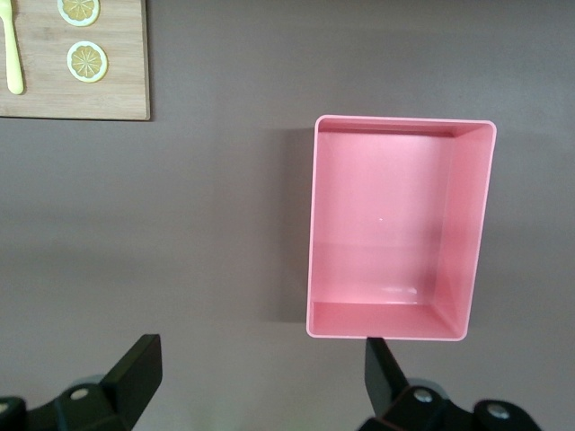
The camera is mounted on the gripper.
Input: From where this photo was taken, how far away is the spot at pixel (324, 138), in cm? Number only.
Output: 55.7
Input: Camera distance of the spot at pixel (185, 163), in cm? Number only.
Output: 56.7
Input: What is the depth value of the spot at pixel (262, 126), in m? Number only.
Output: 0.554
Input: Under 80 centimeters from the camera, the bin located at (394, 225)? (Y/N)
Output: Y
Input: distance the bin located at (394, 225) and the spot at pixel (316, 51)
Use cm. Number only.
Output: 30.6
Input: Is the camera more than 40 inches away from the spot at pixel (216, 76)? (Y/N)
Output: N
